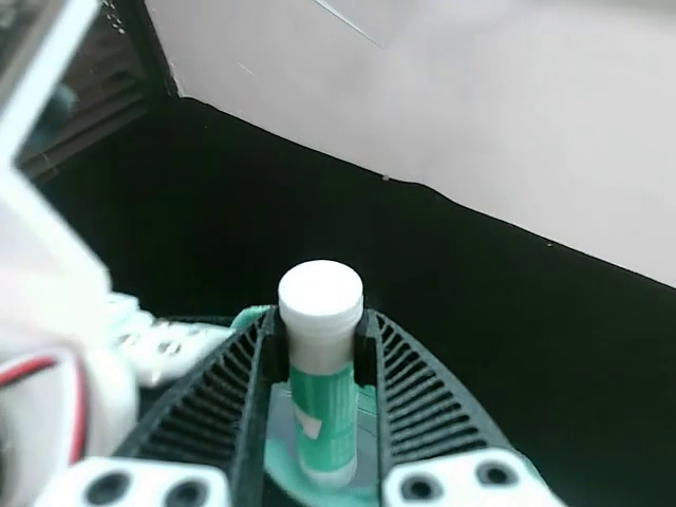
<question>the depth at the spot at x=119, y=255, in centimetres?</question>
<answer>52.7 centimetres</answer>
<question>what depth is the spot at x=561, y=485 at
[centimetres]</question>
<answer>31.8 centimetres</answer>
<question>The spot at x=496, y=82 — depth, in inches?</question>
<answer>15.6 inches</answer>
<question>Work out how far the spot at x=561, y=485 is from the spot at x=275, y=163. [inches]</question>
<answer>17.5 inches</answer>
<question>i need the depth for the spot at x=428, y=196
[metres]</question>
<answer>0.518 metres</answer>
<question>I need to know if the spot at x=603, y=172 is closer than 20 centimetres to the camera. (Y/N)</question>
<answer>N</answer>
